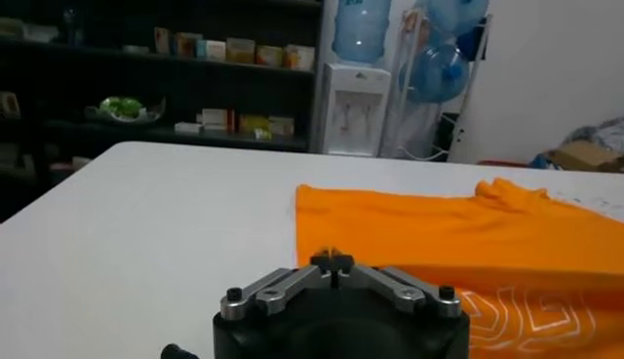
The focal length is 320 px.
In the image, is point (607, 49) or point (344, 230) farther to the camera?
point (607, 49)

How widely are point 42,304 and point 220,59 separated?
164.4cm

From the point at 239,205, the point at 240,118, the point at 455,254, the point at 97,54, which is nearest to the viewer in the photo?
the point at 455,254

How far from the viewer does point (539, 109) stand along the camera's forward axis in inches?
82.33

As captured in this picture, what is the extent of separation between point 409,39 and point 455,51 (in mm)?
249

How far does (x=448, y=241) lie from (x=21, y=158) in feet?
7.630

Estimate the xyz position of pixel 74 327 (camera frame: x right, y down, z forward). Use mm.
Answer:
(-192, 115, 253)

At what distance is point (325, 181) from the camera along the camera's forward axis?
0.545 metres

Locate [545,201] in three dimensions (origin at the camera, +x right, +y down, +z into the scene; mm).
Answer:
(402, 33, 552)

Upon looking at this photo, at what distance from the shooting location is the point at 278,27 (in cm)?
176.3

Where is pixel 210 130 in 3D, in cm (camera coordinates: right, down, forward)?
(-59.0, -29.4, 179.9)

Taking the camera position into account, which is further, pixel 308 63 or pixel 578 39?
pixel 578 39

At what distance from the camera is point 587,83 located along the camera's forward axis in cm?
203.7

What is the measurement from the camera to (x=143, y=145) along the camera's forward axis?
60.8cm

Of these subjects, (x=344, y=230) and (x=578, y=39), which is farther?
(x=578, y=39)

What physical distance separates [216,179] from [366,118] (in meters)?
1.252

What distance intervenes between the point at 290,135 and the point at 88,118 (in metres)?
1.072

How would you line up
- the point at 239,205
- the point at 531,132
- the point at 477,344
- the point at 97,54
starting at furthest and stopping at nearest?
the point at 531,132 > the point at 97,54 > the point at 239,205 > the point at 477,344

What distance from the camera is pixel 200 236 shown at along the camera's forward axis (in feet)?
1.233

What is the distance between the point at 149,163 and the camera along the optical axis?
53.9 cm

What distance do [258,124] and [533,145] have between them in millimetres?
1869

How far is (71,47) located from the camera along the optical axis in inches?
59.21

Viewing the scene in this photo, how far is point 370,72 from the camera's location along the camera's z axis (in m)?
1.530
